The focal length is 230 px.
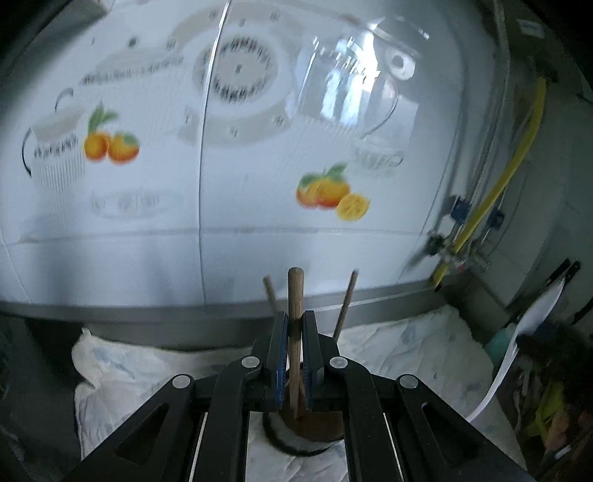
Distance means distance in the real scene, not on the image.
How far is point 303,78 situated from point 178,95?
113 millimetres

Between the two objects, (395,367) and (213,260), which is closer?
(213,260)

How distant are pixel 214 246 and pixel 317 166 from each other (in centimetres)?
13.9

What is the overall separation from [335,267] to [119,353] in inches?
13.44

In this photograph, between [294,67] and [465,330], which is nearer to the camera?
[294,67]

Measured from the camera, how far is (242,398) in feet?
0.208

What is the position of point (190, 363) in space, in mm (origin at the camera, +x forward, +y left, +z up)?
(279, 154, -154)

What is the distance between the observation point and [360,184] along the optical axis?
0.826 feet

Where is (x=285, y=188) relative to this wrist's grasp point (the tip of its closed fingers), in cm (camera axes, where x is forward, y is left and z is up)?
(9.6, 1.1, 10.5)

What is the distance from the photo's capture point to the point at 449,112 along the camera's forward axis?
221 millimetres

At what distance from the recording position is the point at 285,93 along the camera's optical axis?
0.554 ft

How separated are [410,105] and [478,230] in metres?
0.323

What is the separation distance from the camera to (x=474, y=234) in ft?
1.231

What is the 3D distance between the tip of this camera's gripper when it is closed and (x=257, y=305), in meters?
0.181

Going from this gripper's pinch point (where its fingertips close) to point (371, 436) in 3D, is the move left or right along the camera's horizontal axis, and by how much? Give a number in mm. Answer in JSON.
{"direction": "right", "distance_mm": 21}

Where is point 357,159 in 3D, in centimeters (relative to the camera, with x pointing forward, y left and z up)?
(23.2, -6.7, 10.8)

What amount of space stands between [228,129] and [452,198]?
0.362 meters

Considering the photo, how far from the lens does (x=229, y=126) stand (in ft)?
0.567

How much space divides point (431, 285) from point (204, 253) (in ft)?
1.424

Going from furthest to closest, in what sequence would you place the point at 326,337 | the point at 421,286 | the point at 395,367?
1. the point at 421,286
2. the point at 395,367
3. the point at 326,337

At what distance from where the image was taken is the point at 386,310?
387mm

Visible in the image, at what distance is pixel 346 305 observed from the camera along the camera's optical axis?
0.251 metres

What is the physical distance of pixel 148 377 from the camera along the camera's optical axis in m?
0.254

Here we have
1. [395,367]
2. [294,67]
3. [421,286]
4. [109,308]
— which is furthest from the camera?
[421,286]

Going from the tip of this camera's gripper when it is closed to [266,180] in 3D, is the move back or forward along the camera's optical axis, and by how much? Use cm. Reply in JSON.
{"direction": "forward", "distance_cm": 8.5}

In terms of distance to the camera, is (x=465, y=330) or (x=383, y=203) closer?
(x=383, y=203)

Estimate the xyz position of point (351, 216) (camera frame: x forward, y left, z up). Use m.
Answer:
(0.276, -0.067, 0.050)
